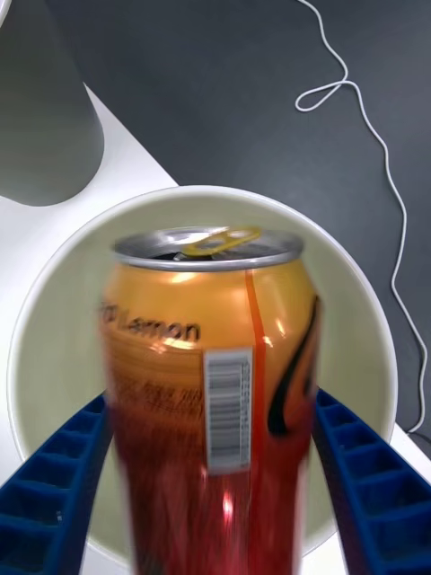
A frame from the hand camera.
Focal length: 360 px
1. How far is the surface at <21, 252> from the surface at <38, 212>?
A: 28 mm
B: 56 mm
B
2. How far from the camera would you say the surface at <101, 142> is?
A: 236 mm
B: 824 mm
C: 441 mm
C
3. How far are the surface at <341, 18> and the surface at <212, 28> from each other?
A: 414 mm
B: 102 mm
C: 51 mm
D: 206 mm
D
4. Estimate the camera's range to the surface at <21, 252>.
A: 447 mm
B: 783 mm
A
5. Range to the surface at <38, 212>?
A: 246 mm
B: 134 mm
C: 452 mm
C
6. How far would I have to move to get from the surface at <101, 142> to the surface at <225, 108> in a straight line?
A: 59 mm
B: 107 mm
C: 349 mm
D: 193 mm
D
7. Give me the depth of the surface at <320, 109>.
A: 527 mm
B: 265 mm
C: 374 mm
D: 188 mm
A
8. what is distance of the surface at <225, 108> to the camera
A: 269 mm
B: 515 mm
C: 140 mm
B
